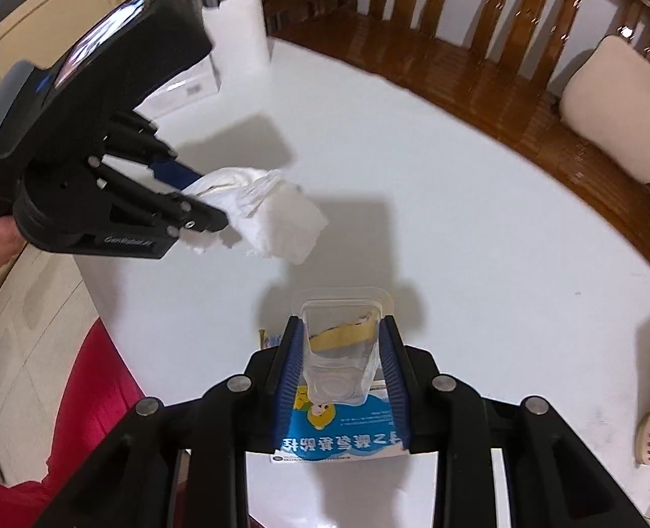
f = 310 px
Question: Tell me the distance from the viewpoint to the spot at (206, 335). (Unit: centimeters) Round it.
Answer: 26 cm.

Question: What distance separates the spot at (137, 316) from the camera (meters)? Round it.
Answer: 0.27 m.

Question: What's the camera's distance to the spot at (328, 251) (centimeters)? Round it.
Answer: 28 cm.

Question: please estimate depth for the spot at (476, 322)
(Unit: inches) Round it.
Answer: 10 in.

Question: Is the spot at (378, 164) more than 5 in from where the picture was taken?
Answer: Yes.

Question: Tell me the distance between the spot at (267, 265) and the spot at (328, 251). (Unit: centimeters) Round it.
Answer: 6 cm.

